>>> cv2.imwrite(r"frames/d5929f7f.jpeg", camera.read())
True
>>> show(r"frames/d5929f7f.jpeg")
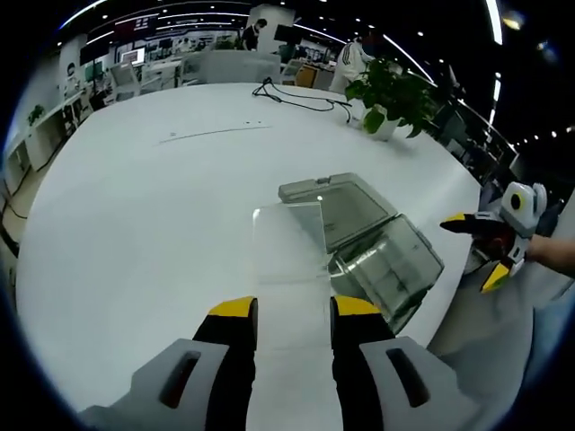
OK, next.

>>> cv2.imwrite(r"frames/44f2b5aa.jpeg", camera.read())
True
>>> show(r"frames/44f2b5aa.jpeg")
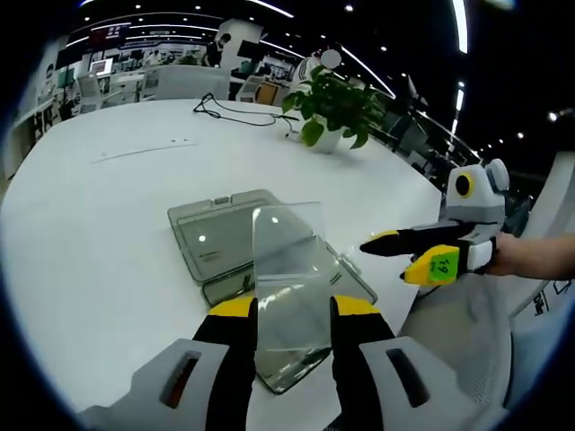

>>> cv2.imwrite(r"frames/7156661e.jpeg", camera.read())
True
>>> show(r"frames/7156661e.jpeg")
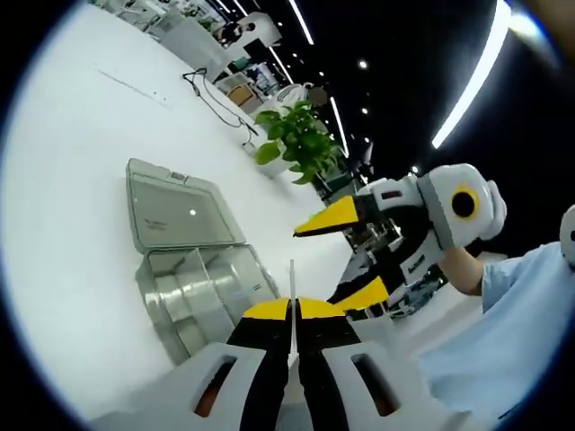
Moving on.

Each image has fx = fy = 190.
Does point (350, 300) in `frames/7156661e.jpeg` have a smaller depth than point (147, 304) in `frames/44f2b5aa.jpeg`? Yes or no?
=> Yes.
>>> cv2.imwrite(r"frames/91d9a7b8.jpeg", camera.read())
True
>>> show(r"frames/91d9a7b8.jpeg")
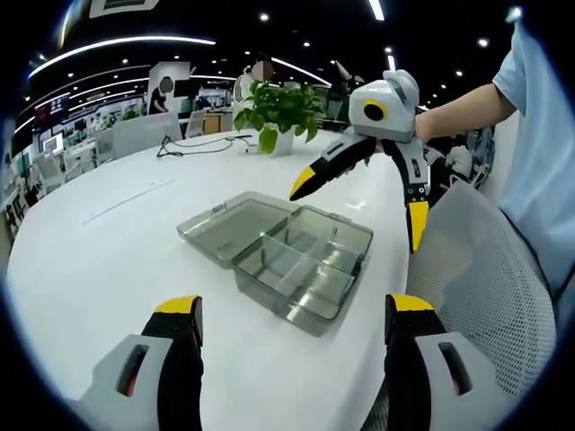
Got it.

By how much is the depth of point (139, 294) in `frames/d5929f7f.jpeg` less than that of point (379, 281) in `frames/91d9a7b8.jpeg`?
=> 9.0 cm.
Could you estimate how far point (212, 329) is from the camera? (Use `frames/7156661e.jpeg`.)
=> Roughly 16.6 cm.
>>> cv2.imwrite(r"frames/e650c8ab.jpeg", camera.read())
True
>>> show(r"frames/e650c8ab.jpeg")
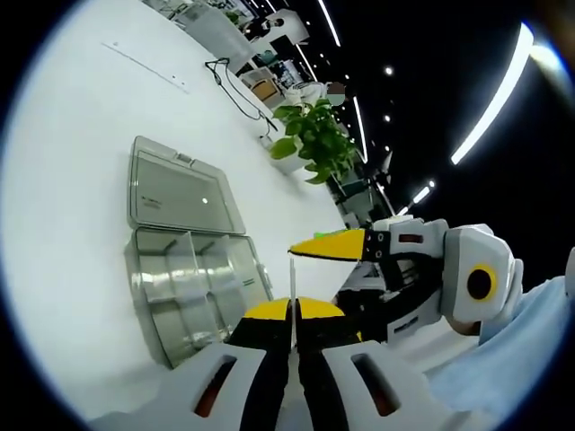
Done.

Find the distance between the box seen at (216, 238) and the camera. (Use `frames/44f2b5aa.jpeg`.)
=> Roughly 20.9 cm.
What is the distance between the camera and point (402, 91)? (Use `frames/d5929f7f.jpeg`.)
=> Roughly 45.0 cm.
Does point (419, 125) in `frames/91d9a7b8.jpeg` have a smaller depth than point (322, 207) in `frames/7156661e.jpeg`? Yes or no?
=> Yes.
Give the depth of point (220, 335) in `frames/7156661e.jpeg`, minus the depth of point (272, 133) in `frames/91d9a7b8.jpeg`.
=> -45.3 cm.
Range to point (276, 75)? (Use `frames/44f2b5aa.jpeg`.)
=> Roughly 406.1 cm.
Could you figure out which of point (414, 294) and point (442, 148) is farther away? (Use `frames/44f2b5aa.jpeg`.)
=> Point (442, 148).
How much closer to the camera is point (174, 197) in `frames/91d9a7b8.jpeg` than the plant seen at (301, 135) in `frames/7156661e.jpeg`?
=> 25.0 cm.
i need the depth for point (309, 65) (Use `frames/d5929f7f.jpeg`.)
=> Roughly 332.5 cm.
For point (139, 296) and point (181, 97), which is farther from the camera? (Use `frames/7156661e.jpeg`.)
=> Point (181, 97).
